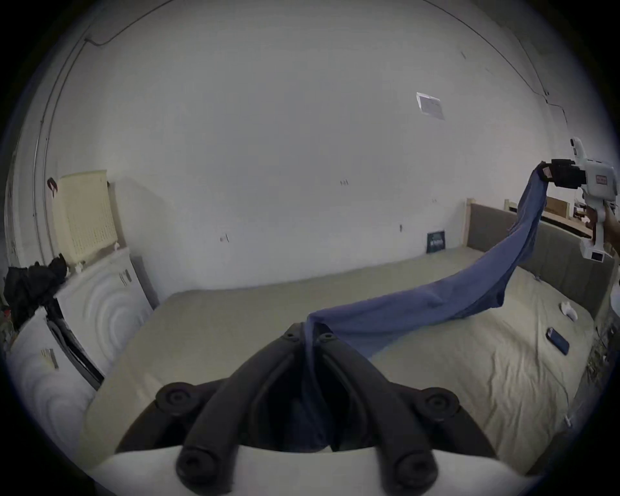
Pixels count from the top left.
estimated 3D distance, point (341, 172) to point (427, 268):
26.8in
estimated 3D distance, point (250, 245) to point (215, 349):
21.3in
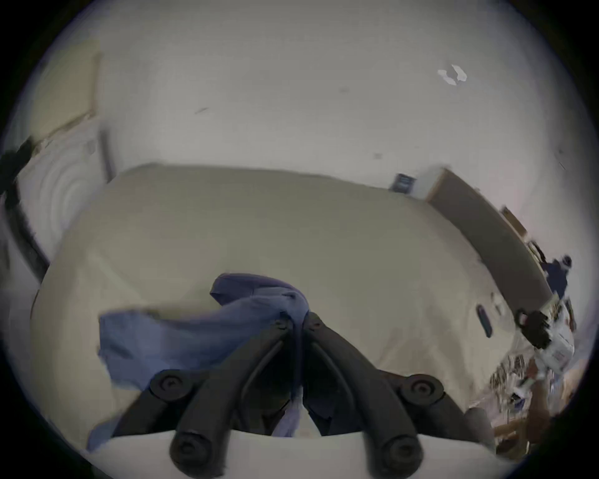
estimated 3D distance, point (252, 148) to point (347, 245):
26.1in
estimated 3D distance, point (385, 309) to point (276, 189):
23.2in
